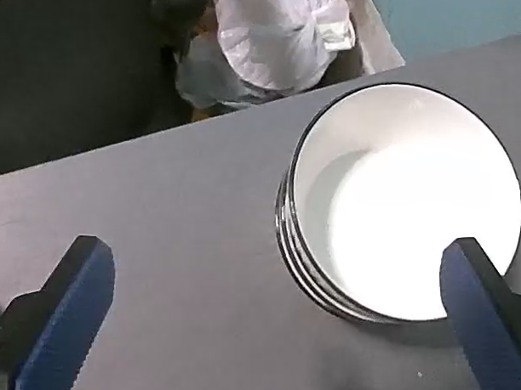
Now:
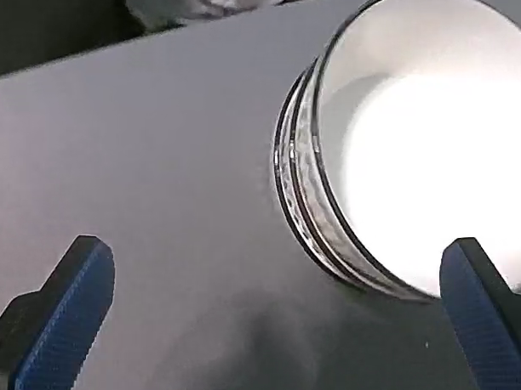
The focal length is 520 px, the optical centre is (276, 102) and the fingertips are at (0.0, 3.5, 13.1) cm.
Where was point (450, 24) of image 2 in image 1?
[413, 108]
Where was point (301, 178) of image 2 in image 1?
[295, 236]
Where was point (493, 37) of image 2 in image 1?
[450, 117]
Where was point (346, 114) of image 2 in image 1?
[334, 183]
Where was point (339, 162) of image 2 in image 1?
[326, 222]
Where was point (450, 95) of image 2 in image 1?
[422, 168]
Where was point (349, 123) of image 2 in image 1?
[336, 190]
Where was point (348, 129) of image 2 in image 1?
[335, 195]
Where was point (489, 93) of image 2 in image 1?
[451, 166]
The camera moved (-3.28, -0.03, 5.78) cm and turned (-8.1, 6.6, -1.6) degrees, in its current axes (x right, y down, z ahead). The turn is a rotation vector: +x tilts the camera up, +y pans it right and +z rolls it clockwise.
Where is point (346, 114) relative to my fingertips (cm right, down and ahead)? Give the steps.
Same point in image 1: (334, 183)
Lens distortion: small
Without the rotation = (334, 183) rotated by (8.1, -6.6, 1.6) degrees = (272, 109)
Shift in x = 272 - 346 = -74 px
Pixels from centre = 272 - 276 = -4 px
Depth = (focal length * move right - pixels from centre * move ahead) / shift = (520 * (-3.28) - (-4) * 5.78) / (-74) = (-1705.6 - (-23.12)) / (-74) = -1682.48 / (-74) = 22.7 cm
Right of the camera = (x - centre x) * depth / focal length = (346 - 276) * 22.7 / 520 = 3.1 cm
Down from the camera = (y - centre y) * depth / focal length = (114 - 102) * 22.7 / 520 = 0.5 cm
Offset = (right, down, depth) - fingertips = (3.1, 0.5, 22.7) - (0.0, 3.5, 13.1) = (3.1, -3.0, 9.6) cm
Would the fingertips close on that exact spot? no
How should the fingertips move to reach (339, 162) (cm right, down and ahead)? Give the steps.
Same point in image 1: (326, 222)
Lens distortion: small
Without the rotation = (326, 222) rotated by (8.1, -6.6, 1.6) degrees = (263, 147)
Shift in x = 263 - 339 = -76 px
Pixels from centre = 263 - 276 = -13 px
Depth = (focal length * move right - pixels from centre * move ahead) / shift = (520 * (-3.28) - (-13) * 5.78) / (-76) = (-1705.6 - (-75.14)) / (-76) = -1630.46 / (-76) = 21.5 cm
Right of the camera = (x - centre x) * depth / focal length = (339 - 276) * 21.5 / 520 = 2.6 cm
Down from the camera = (y - centre y) * depth / focal length = (162 - 102) * 21.5 / 520 = 2.5 cm
Offset = (right, down, depth) - fingertips = (2.6, 2.5, 21.5) - (0.0, 3.5, 13.1) = (2.6, -1.0, 8.4) cm
Would the fingertips close on that exact spot? no
